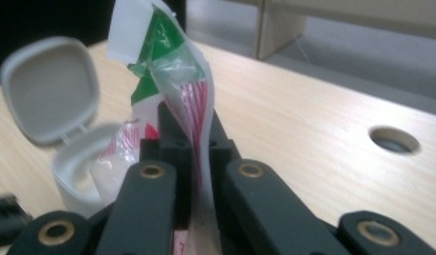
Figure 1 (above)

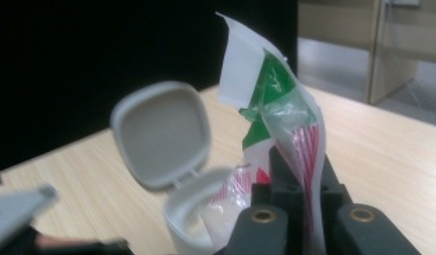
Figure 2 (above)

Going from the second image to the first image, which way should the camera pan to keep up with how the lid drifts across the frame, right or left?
left
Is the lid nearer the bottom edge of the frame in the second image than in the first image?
yes
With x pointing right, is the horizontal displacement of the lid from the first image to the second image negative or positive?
positive
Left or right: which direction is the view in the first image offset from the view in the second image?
right
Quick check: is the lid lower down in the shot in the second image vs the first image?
yes
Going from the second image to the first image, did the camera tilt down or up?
down
